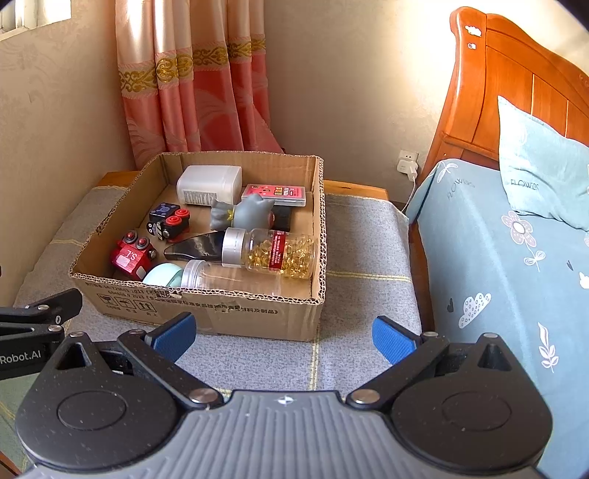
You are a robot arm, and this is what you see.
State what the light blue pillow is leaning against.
The light blue pillow is leaning against the wooden headboard.
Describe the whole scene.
An open cardboard box holding toys, bottles and other small items sits on a table covered with a grey cloth. A bed with a wooden headboard and blue bedding is on the right, and a pinkish-red curtain hangs behind the box. Black gripper arms with blue tips reach in from the bottom.
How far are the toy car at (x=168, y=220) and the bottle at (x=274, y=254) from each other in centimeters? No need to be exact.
around 14 centimetres
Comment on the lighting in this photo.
Bright, natural-looking light
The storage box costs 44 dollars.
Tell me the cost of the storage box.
44 dollars
